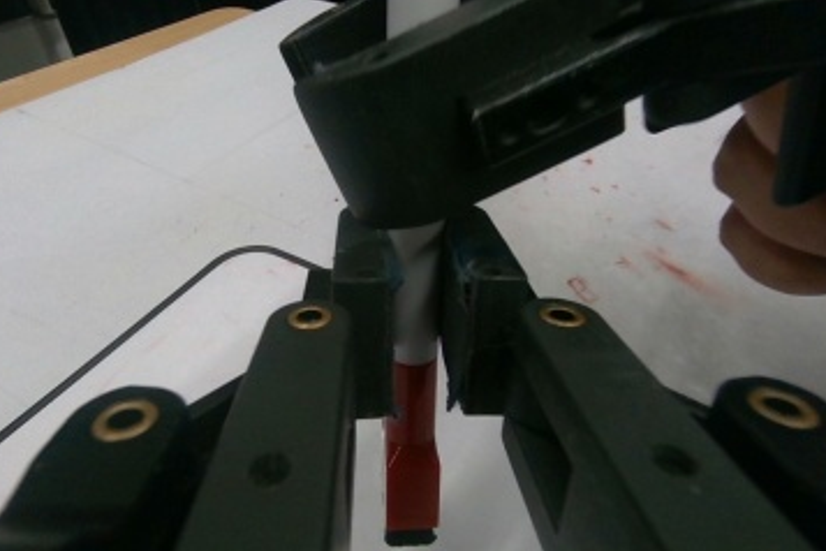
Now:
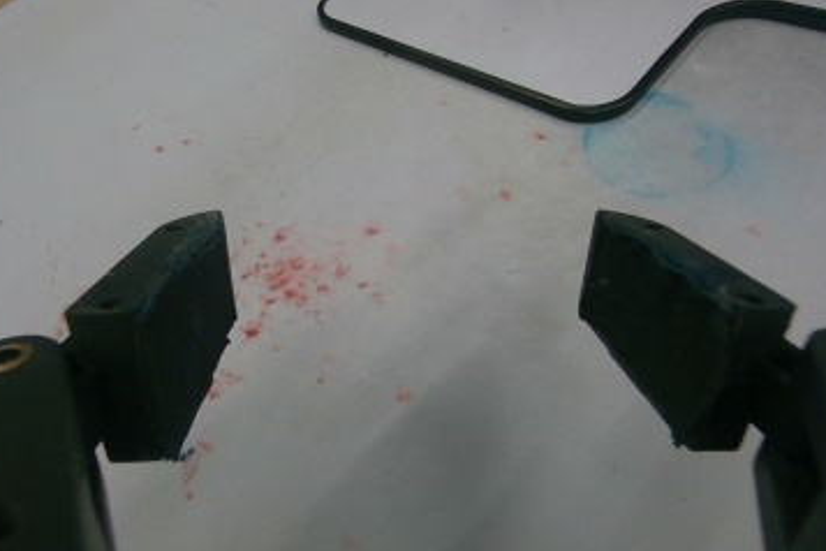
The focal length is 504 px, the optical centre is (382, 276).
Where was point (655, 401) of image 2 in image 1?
on the gripper
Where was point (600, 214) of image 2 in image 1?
on the gripper
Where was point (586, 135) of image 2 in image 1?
out of view
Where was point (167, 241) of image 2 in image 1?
on the gripper
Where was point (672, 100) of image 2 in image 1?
out of view
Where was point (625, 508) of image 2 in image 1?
out of view
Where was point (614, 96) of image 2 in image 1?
out of view
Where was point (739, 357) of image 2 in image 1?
on the gripper
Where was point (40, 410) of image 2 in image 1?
on the gripper
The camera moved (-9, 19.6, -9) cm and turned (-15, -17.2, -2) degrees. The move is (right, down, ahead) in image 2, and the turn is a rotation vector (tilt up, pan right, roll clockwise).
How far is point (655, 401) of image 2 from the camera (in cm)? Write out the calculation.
In image 1: it moves with the camera, so can't triangulate
Depth ≈ 8.7 cm
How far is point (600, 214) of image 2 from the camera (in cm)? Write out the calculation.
In image 1: it moves with the camera, so can't triangulate
Depth ≈ 10.1 cm
